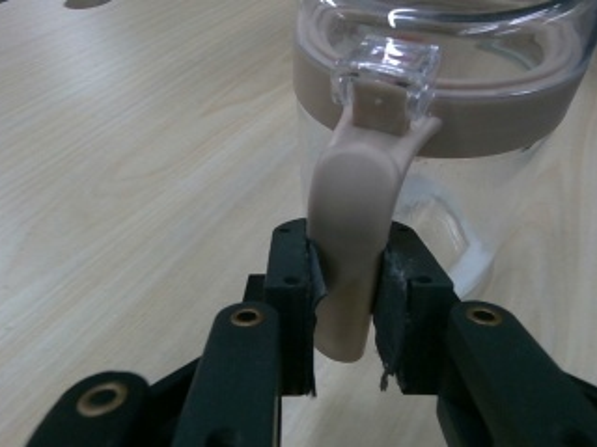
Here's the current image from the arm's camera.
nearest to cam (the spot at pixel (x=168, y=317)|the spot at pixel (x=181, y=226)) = The spot at pixel (x=168, y=317).
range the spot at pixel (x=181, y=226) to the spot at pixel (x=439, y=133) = 146 millimeters.
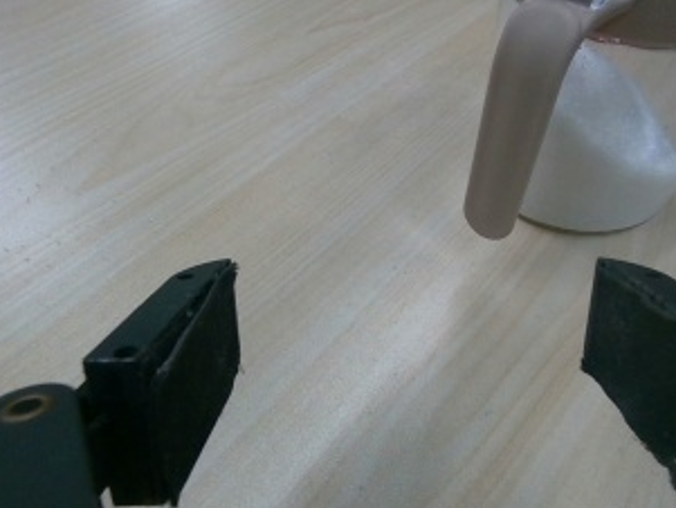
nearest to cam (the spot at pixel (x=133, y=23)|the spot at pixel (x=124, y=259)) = The spot at pixel (x=124, y=259).
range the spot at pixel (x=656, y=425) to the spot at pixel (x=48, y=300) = 189 millimeters.
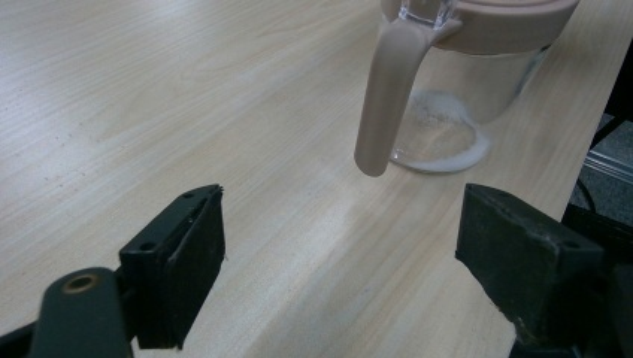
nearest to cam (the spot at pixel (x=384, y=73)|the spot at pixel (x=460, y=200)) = The spot at pixel (x=384, y=73).
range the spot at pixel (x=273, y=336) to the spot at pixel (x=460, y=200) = 121 millimeters.
